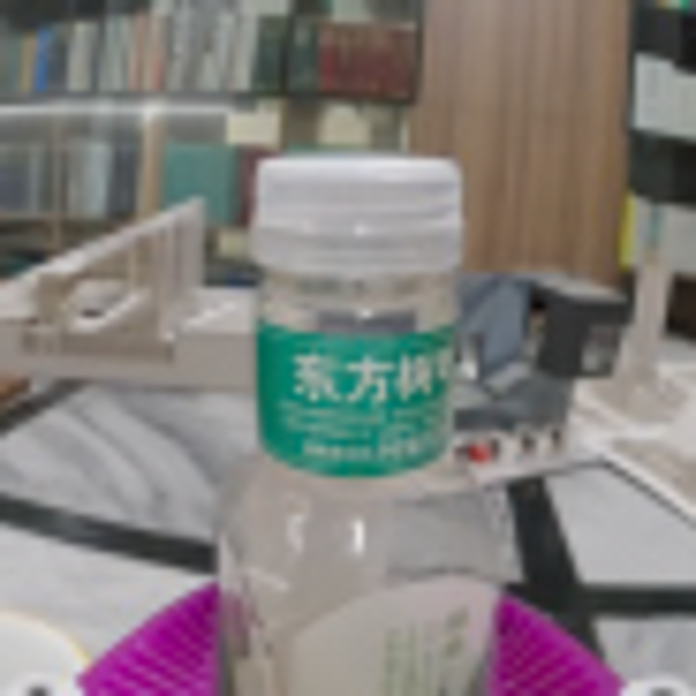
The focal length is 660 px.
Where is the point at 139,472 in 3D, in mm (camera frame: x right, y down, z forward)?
(-207, 125, 632)

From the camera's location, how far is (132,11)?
2197 millimetres

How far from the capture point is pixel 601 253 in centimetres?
217.1

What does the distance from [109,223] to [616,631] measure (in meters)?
2.355

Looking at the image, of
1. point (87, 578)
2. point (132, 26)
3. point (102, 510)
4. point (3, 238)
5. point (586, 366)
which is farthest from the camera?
point (3, 238)

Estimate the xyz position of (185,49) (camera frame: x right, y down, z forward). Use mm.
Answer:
(-601, -1099, 2217)

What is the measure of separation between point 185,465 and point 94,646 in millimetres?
297

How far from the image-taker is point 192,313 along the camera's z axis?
0.955 metres

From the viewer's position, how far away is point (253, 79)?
222.3cm

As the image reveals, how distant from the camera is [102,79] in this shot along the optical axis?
7.445ft

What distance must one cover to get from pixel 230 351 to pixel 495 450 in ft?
1.238

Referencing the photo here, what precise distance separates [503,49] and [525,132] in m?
0.304

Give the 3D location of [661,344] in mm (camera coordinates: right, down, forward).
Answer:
(763, -6, 1486)

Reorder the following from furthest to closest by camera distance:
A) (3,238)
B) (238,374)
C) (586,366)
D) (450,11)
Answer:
(3,238) > (450,11) > (238,374) > (586,366)

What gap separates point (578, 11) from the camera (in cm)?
200.0

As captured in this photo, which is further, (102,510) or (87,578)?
(102,510)

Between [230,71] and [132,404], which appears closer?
[132,404]

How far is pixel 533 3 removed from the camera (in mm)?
2017

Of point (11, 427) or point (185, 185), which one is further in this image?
point (185, 185)

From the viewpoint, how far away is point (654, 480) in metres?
0.662

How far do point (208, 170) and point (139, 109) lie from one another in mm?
370

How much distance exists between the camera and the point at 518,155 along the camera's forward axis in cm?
214.0

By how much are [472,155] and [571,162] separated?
34.4cm
